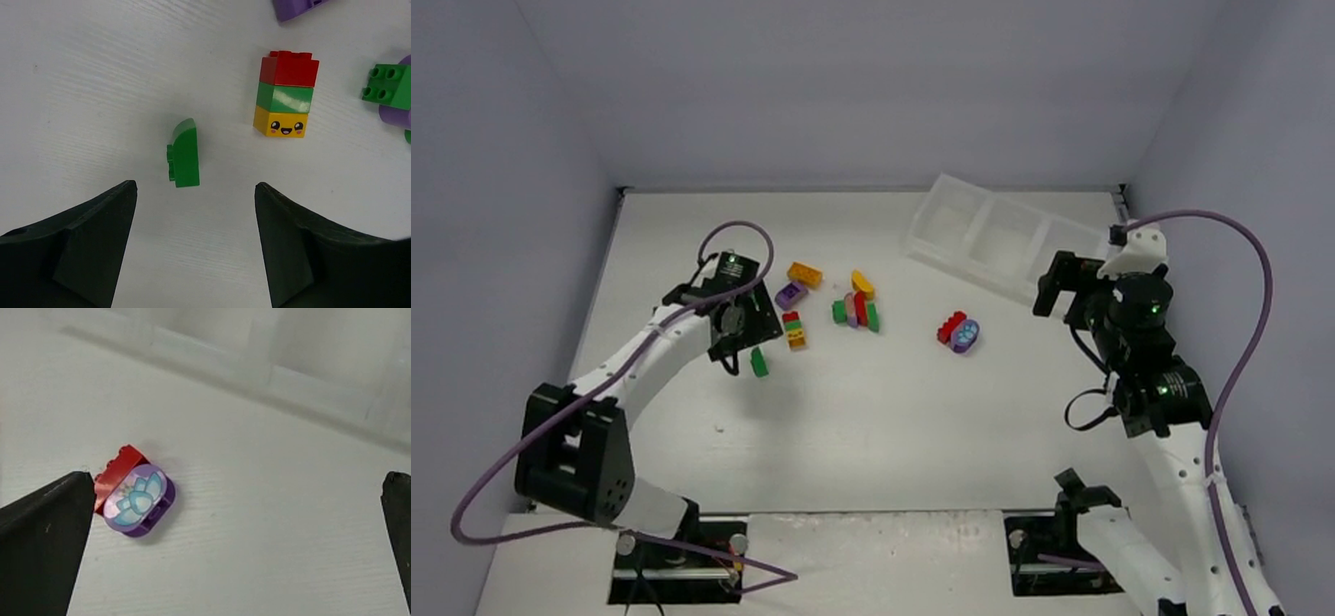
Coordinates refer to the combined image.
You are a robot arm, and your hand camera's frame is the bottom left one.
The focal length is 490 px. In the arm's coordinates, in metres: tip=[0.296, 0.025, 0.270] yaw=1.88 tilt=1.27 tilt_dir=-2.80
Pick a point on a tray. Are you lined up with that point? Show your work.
Tray: pixel (331, 392)
Where the gripper would land if lowered vertically: (278, 571)
Gap right in the picture ≈ 0.052 m
Gap up in the picture ≈ 0.141 m
Picture right, in the arm's axes = (cos(yaw), sin(yaw)) = (cos(1.88), sin(1.88)) = (-0.304, 0.953)
Picture up, in the arm's axes = (-sin(yaw), cos(yaw)) = (-0.953, -0.304)
Move = gap right · picture right + gap up · picture up = 0.052 · (-0.304, 0.953) + 0.141 · (-0.953, -0.304) = (-0.150, 0.007) m
New position = tip + move = (0.296, 0.025) + (-0.150, 0.007) = (0.146, 0.032) m
Distance to move = √((-0.150)² + 0.007²) = 0.150 m
Lined up (within 0.02 m)? 0.150 ≥ 0.02, so no
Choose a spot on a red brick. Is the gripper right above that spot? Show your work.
Red brick: pixel (119, 468)
Where the gripper would land if lowered vertically: (278, 571)
Gap right in the picture ≈ -0.133 m
Gap up in the picture ≈ 0.084 m
Picture right, in the arm's axes = (cos(yaw), sin(yaw)) = (cos(1.88), sin(1.88)) = (-0.304, 0.953)
Picture up, in the arm's axes = (-sin(yaw), cos(yaw)) = (-0.953, -0.304)
Move = gap right · picture right + gap up · picture up = -0.133 · (-0.304, 0.953) + 0.084 · (-0.953, -0.304) = (-0.040, -0.152) m
New position = tip + move = (0.296, 0.025) + (-0.040, -0.152) = (0.256, -0.127) m
Distance to move = √((-0.040)² + (-0.152)²) = 0.157 m
Lined up (within 0.02 m)? 0.157 ≥ 0.02, so no
